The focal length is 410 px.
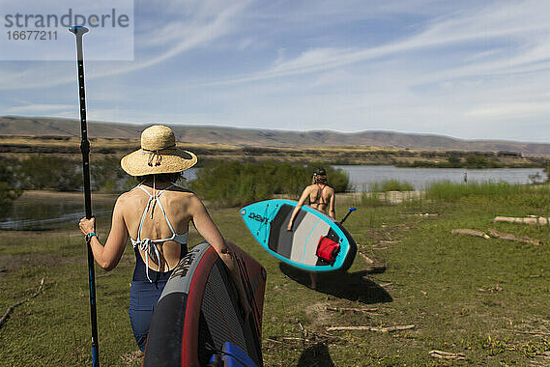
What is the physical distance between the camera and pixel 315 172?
684 cm

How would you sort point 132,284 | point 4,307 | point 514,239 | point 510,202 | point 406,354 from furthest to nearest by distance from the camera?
1. point 510,202
2. point 514,239
3. point 4,307
4. point 406,354
5. point 132,284

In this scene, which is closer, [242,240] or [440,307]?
[440,307]

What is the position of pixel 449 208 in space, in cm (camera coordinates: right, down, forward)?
(646, 91, 1520)

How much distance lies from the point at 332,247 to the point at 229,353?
4.34 meters

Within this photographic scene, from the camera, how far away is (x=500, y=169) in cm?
6327

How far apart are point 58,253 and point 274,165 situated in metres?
12.3

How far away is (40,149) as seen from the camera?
5299 centimetres

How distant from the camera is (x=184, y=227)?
261 cm

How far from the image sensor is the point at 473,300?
5.92 metres

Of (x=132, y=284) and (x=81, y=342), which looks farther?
(x=81, y=342)

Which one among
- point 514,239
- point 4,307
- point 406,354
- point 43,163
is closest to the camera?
point 406,354

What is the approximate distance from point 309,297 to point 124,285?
3048 mm

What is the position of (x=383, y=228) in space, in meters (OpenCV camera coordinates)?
(3.03, 1.26, 11.54)

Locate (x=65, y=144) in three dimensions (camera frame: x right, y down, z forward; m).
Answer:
(-37.02, -6.90, 73.17)

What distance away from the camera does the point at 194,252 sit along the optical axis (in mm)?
2679

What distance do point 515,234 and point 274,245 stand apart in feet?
19.3

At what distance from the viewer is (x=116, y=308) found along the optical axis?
18.7ft

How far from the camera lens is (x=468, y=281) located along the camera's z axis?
6.81m

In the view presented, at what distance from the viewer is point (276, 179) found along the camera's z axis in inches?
744

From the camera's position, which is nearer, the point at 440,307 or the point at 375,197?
the point at 440,307

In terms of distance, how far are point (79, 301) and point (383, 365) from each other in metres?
4.34

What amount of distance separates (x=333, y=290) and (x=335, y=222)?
106 cm
